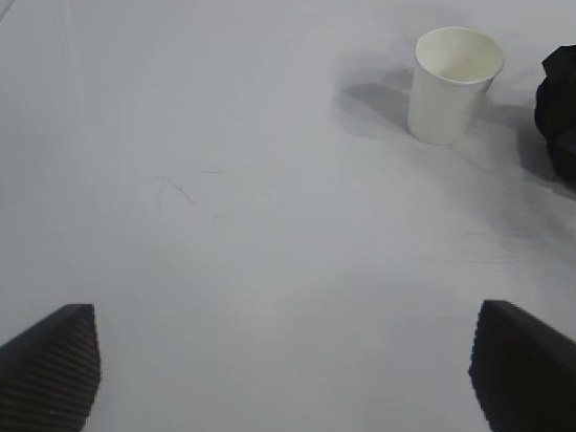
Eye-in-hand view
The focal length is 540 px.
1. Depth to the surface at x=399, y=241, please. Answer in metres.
0.44 metres
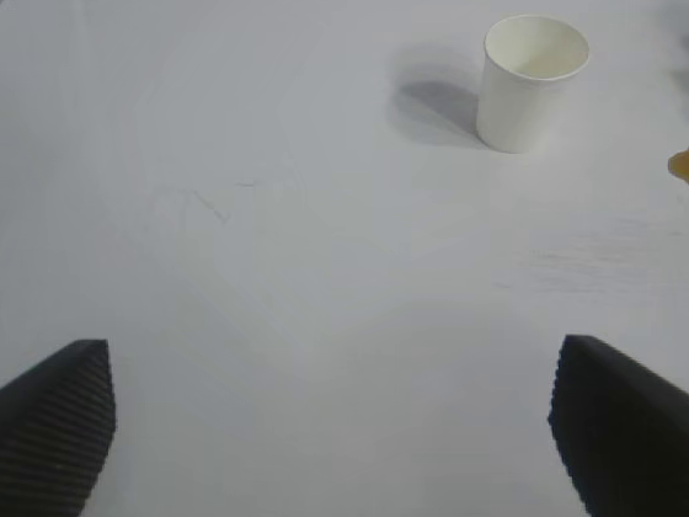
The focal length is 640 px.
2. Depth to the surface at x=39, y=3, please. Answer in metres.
0.60 metres
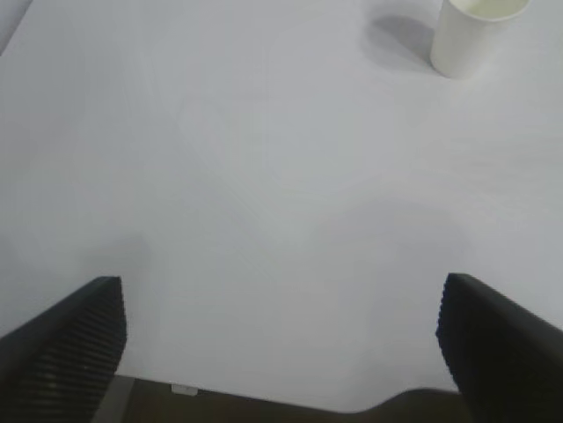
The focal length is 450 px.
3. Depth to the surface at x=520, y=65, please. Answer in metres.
0.47 metres
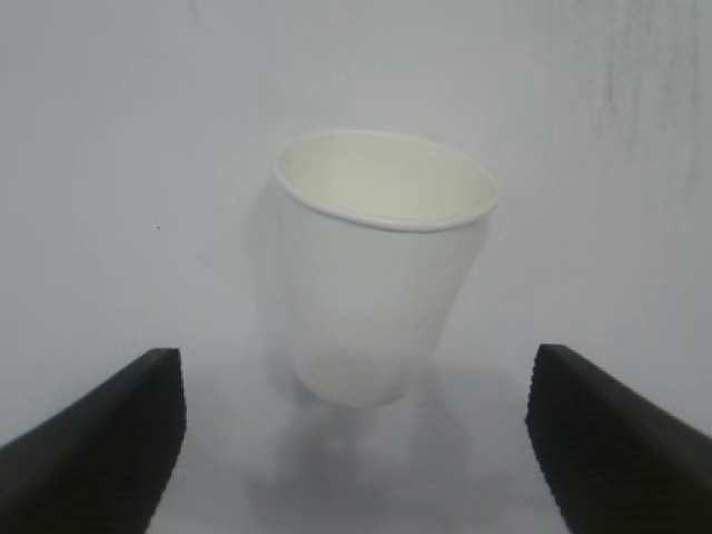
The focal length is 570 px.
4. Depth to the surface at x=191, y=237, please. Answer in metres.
0.27 metres
